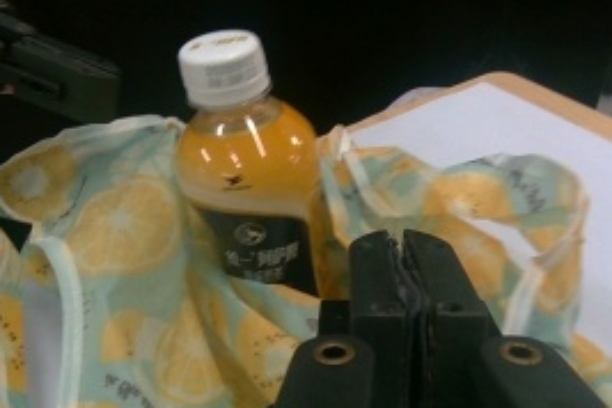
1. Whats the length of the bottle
~10.0 centimetres.
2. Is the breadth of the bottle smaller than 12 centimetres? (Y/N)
Y.
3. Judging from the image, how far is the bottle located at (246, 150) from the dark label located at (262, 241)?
~4.0 centimetres.
